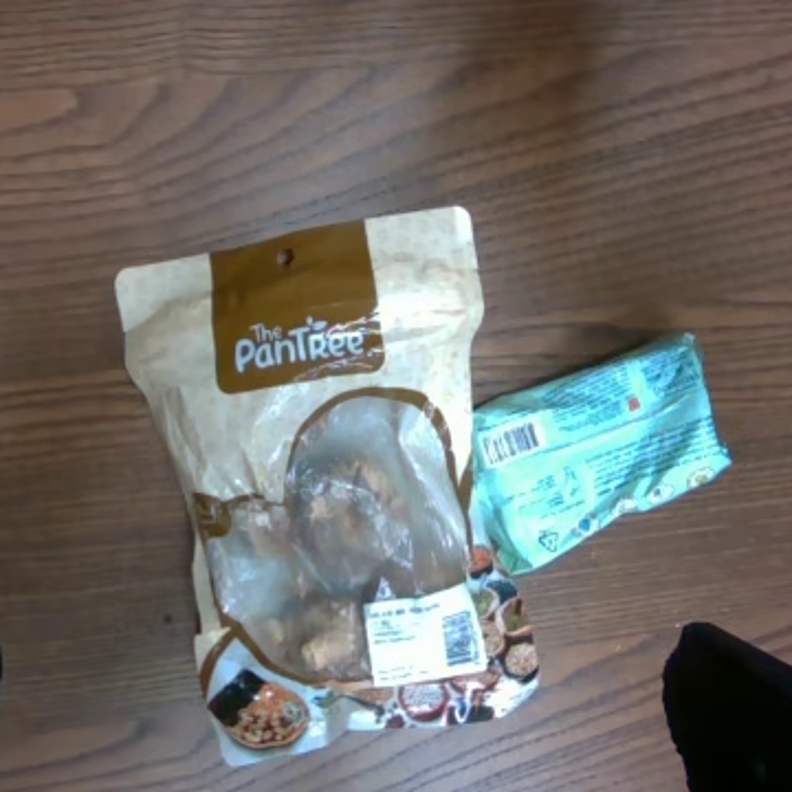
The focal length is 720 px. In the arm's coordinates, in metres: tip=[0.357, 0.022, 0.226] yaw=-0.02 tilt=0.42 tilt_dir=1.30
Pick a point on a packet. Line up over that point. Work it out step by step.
Packet: at (298, 333)
Spot straight below the gripper: (271, 455)
Gap right in the image ≈ 0.010 m
Gap up in the image ≈ 0.050 m
Image right, in the arm's axes = (cos(yaw), sin(yaw)) = (cos(-0.02), sin(-0.02)) = (1.000, -0.020)
Image up, in the arm's axes = (-sin(yaw), cos(yaw)) = (0.020, 1.000)
Move = gap right × image right + gap up × image up = 0.010 × (1.000, -0.020) + 0.050 × (0.020, 1.000) = (0.011, 0.050) m
Goal = tip + move = (0.357, 0.022) + (0.011, 0.050) = (0.368, 0.072) m
Length of the move = √(0.011² + 0.050²) = 0.051 m
Lined up before moving (within 0.02 m)? 0.051 ≥ 0.02, so no
